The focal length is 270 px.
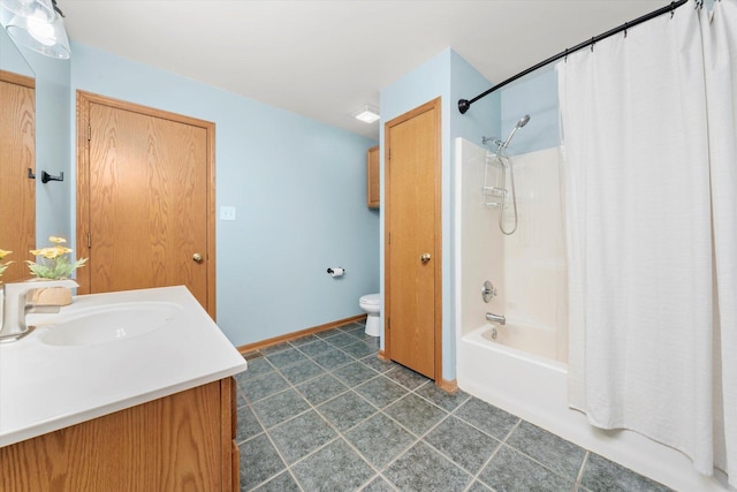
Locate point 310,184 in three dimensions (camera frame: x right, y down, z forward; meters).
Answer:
(-0.62, -0.65, 2.88)

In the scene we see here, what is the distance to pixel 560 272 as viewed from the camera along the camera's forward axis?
2002mm

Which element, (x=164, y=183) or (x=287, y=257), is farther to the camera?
(x=287, y=257)

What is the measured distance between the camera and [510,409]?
5.38 ft

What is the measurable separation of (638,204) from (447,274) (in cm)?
102

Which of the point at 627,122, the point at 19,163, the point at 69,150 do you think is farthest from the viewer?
the point at 69,150

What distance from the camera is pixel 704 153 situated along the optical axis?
3.40 feet

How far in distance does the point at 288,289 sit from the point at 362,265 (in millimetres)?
1005

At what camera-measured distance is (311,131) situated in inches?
113

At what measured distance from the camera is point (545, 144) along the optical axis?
6.92 feet

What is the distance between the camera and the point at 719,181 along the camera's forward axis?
3.29ft

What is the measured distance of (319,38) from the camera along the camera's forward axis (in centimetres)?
176

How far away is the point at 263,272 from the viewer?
8.52ft

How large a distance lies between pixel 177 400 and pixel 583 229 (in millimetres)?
1712

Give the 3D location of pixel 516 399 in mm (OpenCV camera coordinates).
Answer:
(883, 914, 1621)

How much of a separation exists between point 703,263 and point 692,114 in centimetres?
58

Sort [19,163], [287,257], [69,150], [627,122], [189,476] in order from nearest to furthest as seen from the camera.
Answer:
[189,476]
[19,163]
[627,122]
[69,150]
[287,257]

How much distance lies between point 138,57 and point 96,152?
2.43 feet

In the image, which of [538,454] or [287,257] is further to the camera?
[287,257]

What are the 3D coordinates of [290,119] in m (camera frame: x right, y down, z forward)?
(-0.78, -1.27, 2.73)

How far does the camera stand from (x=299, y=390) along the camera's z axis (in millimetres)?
1879

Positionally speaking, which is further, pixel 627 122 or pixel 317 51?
pixel 317 51

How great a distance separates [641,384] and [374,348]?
182cm
